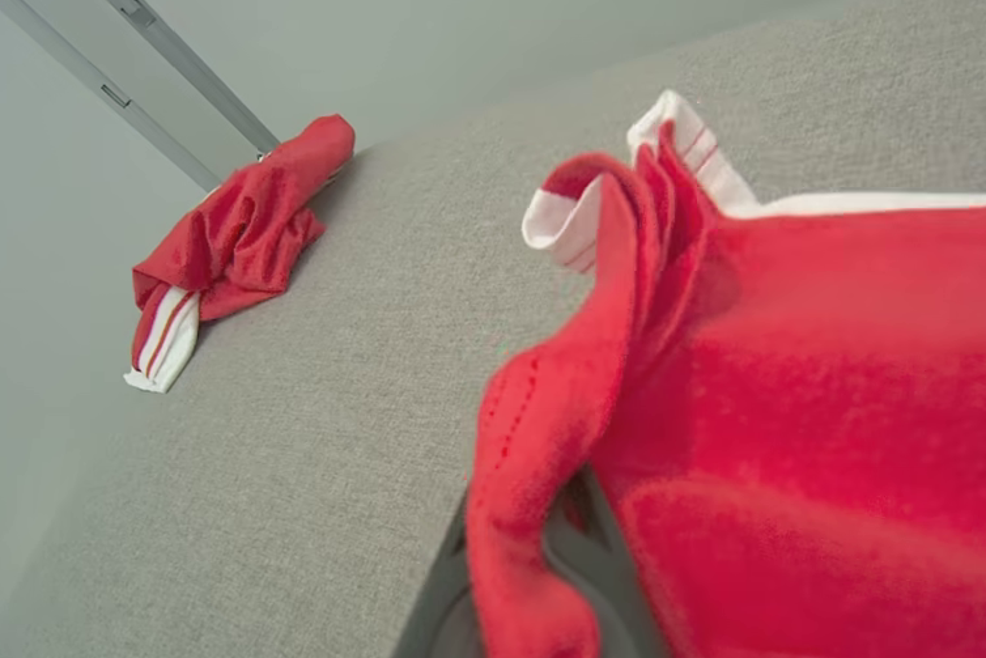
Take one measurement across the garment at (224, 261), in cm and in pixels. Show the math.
True size ≈ 19.9 cm
Edges: (132, 344), (352, 148)
Size in pixels = √((352 − 132)² + (344 − 148)²) = 295 px
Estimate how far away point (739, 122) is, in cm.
24.0
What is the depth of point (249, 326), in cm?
38.6
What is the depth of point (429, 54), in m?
0.687
